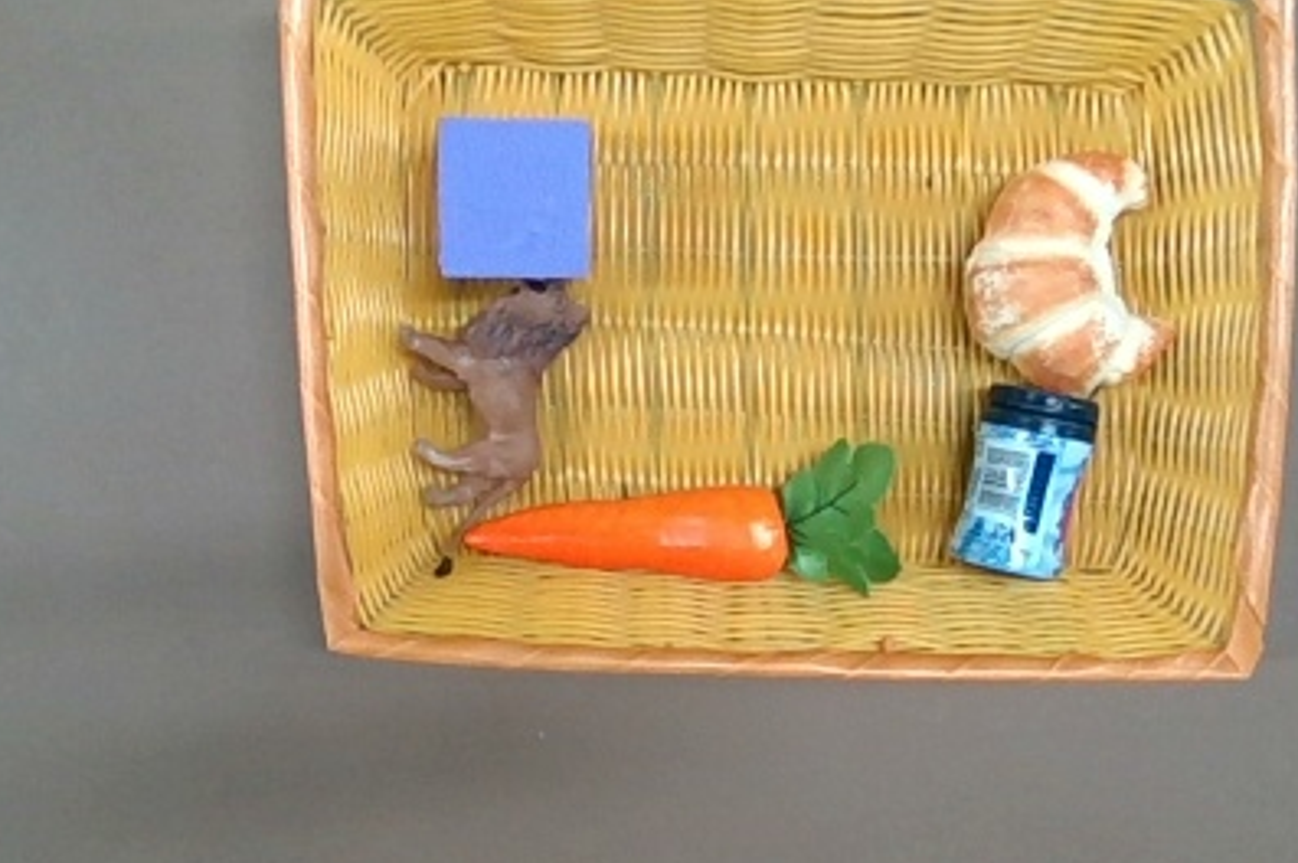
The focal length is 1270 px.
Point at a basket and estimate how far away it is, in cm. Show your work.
Position in the image: (812, 116)
Edges: (298, 305), (1289, 315)
Apparent size = √((1289 − 298)² + (315 − 305)²) = 991 px
True size ≈ 39.5 cm
Depth = focal length × true size / apparent size = 1270 × 39.5 / 991 = 50.6 cm
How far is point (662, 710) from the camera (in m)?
0.595
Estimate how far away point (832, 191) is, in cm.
55.4
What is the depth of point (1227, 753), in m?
0.591
